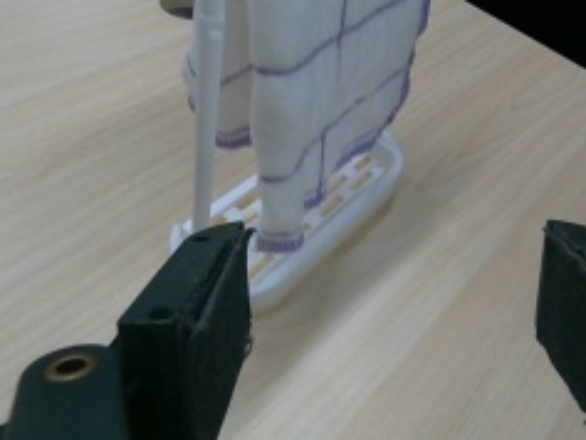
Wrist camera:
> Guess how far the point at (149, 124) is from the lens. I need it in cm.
It's 36.2 cm away.
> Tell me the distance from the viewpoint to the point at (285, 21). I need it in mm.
Looks like 166 mm.
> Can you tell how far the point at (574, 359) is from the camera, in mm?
Roughly 83 mm from the viewpoint.
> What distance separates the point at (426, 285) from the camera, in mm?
It's roughly 308 mm from the lens.
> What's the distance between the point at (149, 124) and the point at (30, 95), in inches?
~3.1 in
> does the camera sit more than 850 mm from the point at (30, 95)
no
